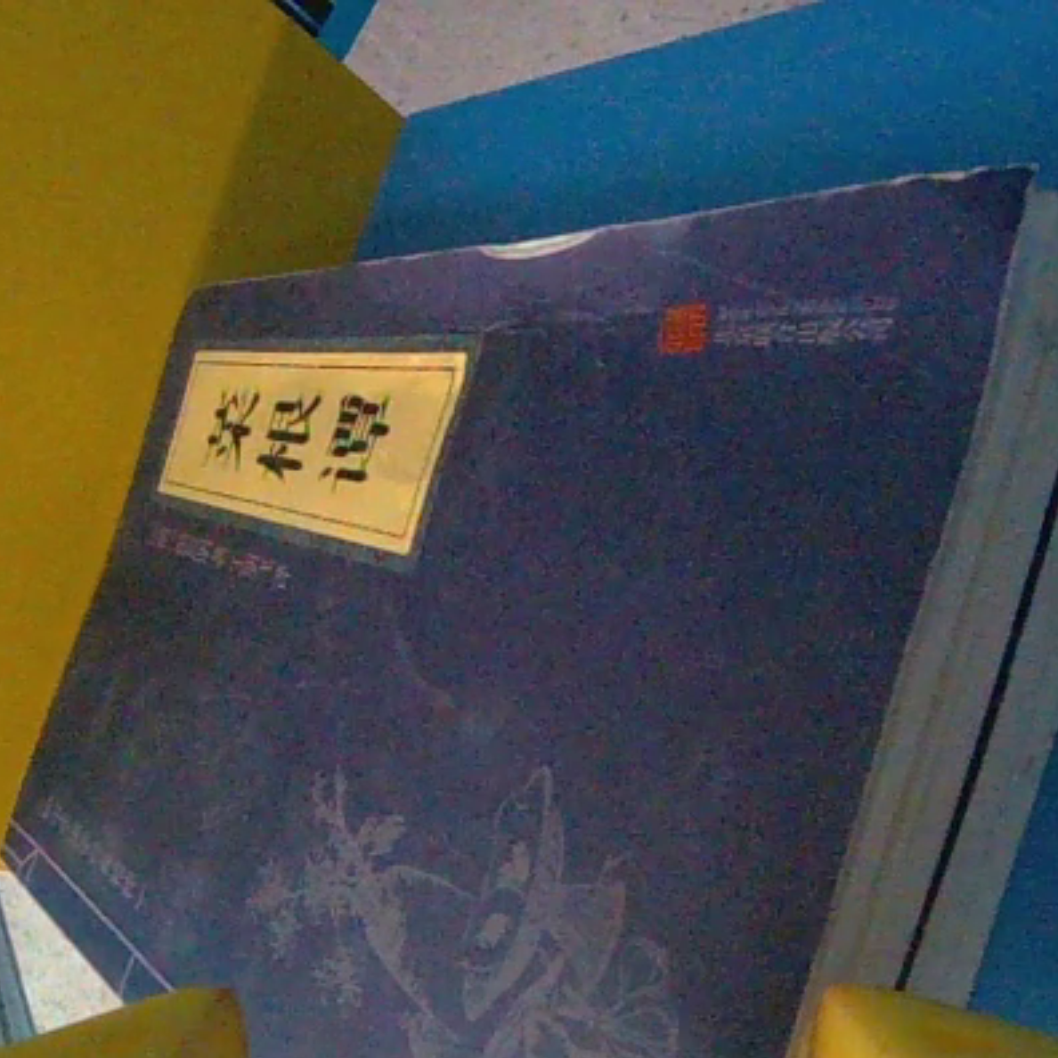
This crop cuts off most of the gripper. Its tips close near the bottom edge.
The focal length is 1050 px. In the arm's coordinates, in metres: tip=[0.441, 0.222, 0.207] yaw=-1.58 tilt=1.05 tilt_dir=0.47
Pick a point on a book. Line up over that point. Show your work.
Book: at (589, 626)
Where the gripper would land: (610, 1047)
Error right in the image ≈ 0.001 m
Error up in the image ≈ 0.044 m
Image right, in the arm's axes = (cos(yaw), sin(yaw)) = (cos(-1.58), sin(-1.58)) = (-0.009, -1.000)
Image up, in the arm's axes = (-sin(yaw), cos(yaw)) = (1.000, -0.009)
Move = error right × image right + error up × image up = 0.001 × (-0.009, -1.000) + 0.044 × (1.000, -0.009) = (0.044, -0.001) m
New position = tip + move = (0.441, 0.222) + (0.044, -0.001) = (0.485, 0.221) m
Distance to move = √(0.044² + (-0.001)²) = 0.044 m
Lined up before the move (within 0.02 m)? 0.044 ≥ 0.02, so no
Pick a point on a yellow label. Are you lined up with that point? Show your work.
Yellow label: at (321, 442)
Where the gripper would land: (610, 1047)
Error right in the image ≈ -0.050 m
Error up in the image ≈ 0.093 m
Image right, in the arm's axes = (cos(yaw), sin(yaw)) = (cos(-1.58), sin(-1.58)) = (-0.009, -1.000)
Image up, in the arm's axes = (-sin(yaw), cos(yaw)) = (1.000, -0.009)
Move = error right × image right + error up × image up = -0.050 × (-0.009, -1.000) + 0.093 × (1.000, -0.009) = (0.093, 0.049) m
New position = tip + move = (0.441, 0.222) + (0.093, 0.049) = (0.534, 0.271) m
Distance to move = √(0.093² + 0.049²) = 0.105 m
Lined up (within 0.02 m)? 0.105 ≥ 0.02, so no
